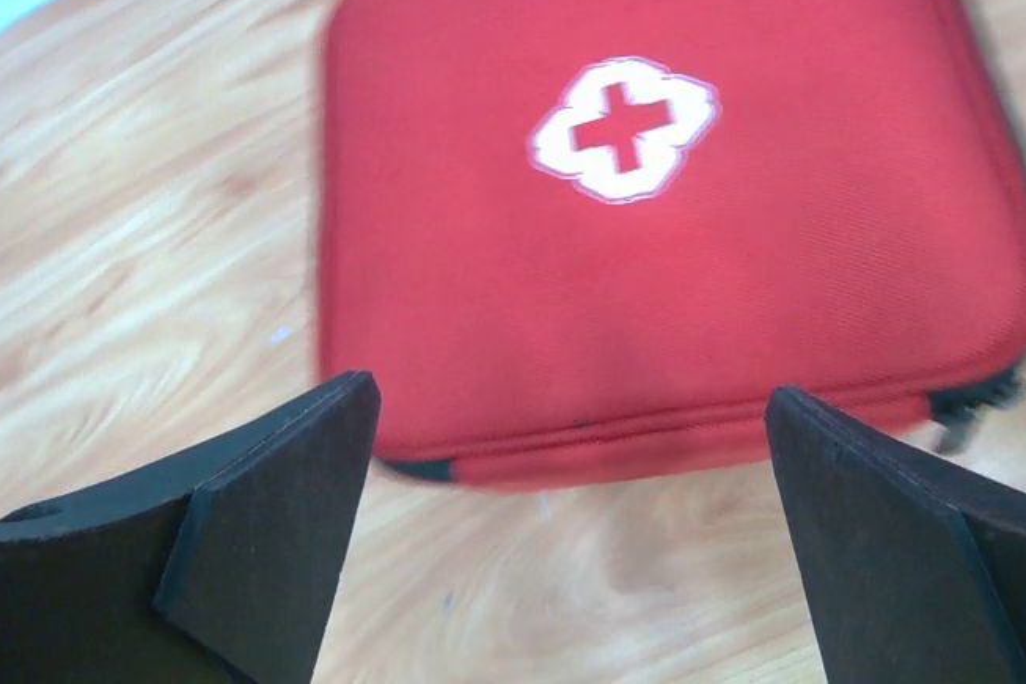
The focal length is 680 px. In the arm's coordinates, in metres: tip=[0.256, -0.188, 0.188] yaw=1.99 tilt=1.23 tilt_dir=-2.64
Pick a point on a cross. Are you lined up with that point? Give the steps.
Cross: pixel (613, 129)
Spot straight below the gripper: (625, 452)
Offset right in the picture: about -0.001 m
Offset up in the picture: about 0.116 m
Picture right, in the arm's axes = (cos(yaw), sin(yaw)) = (cos(1.99), sin(1.99)) = (-0.407, 0.913)
Picture up, in the arm's axes = (-sin(yaw), cos(yaw)) = (-0.913, -0.407)
Move = offset right * picture right + offset up * picture up = -0.001 * (-0.407, 0.913) + 0.116 * (-0.913, -0.407) = (-0.106, -0.048) m
Target = tip + move = (0.256, -0.188) + (-0.106, -0.048) = (0.150, -0.236) m
Length of the move = sqrt((-0.106)^2 + (-0.048)^2) = 0.116 m
Lined up (within 0.02 m)? 0.116 >= 0.02, so no
